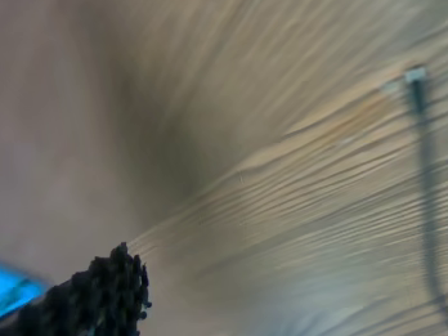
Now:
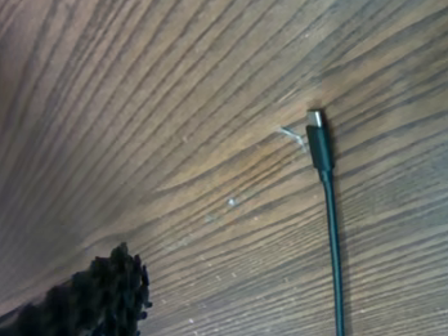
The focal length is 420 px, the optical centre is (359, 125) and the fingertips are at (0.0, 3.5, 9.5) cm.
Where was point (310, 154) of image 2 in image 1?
[405, 103]
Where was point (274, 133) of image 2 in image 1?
[378, 87]
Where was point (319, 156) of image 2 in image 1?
[412, 105]
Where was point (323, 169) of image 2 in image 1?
[415, 115]
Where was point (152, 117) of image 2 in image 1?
[280, 77]
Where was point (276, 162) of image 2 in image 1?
[379, 110]
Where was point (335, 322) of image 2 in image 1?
[423, 236]
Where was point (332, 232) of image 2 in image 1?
[424, 163]
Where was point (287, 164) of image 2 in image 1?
[388, 111]
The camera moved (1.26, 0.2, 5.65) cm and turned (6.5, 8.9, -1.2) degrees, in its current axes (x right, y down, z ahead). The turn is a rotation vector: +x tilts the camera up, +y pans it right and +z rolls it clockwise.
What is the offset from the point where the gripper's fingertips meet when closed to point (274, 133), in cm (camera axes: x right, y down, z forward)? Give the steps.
Same point in image 1: (378, 87)
Lens distortion: small
With the camera's turn undone = (378, 87) rotated by (-6.5, -8.9, 1.2) degrees = (313, 134)
Shift in x = 313 - 274 = 39 px
Pixels from centre = 313 - 359 = -46 px
Depth = (focal length * move right - pixels from centre * move ahead) / shift = (420 * 1.26 - (-46) * 5.65) / 39 = (529.2 - (-259.9)) / 39 = 789.1 / 39 = 20.2 cm
Right of the camera = (x - centre x) * depth / focal length = (274 - 359) * 20.2 / 420 = -4.1 cm
Down from the camera = (y - centre y) * depth / focal length = (133 - 125) * 20.2 / 420 = 0.4 cm
From the fingertips = (right, down, depth) - fingertips = (-4.1, 0.4, 20.2) - (0.0, 3.5, 9.5) = (-4.1, -3.1, 10.7) cm
Between the fingers? no
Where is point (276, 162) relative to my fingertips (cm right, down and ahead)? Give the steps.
Same point in image 1: (379, 110)
Lens distortion: small
With the camera's turn undone = (379, 110) rotated by (-6.5, -8.9, 1.2) degrees = (313, 158)
Shift in x = 313 - 276 = 37 px
Pixels from centre = 313 - 359 = -46 px
Depth = (focal length * move right - pixels from centre * move ahead) / shift = (420 * 1.26 - (-46) * 5.65) / 37 = (529.2 - (-259.9)) / 37 = 789.1 / 37 = 21.3 cm
Right of the camera = (x - centre x) * depth / focal length = (276 - 359) * 21.3 / 420 = -4.2 cm
Down from the camera = (y - centre y) * depth / focal length = (162 - 125) * 21.3 / 420 = 1.9 cm
From the fingertips = (right, down, depth) - fingertips = (-4.2, 1.9, 21.3) - (0.0, 3.5, 9.5) = (-4.2, -1.6, 11.8) cm
Between the fingers? no
